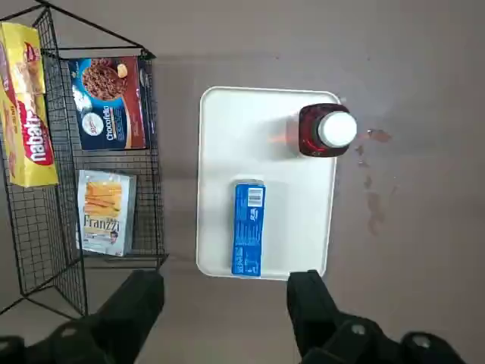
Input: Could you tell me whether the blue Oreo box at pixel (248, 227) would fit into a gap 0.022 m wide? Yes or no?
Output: no
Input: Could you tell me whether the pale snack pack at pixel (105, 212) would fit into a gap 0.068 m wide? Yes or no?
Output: no
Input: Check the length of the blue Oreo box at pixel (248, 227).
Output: 0.179 m
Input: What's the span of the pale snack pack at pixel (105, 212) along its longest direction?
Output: 0.157 m
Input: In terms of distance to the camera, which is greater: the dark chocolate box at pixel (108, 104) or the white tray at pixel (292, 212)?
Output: the white tray
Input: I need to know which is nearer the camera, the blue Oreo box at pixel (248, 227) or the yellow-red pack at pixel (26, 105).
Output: the yellow-red pack
